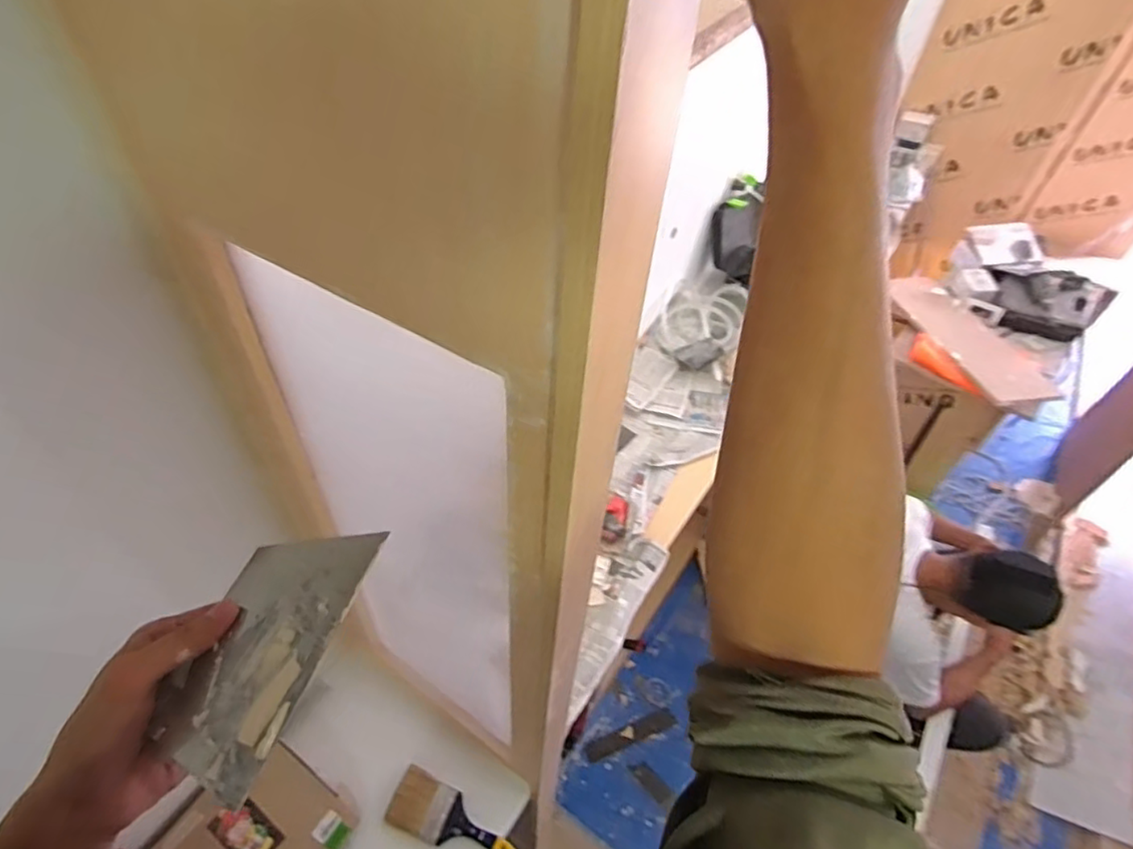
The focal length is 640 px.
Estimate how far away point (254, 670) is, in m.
0.334
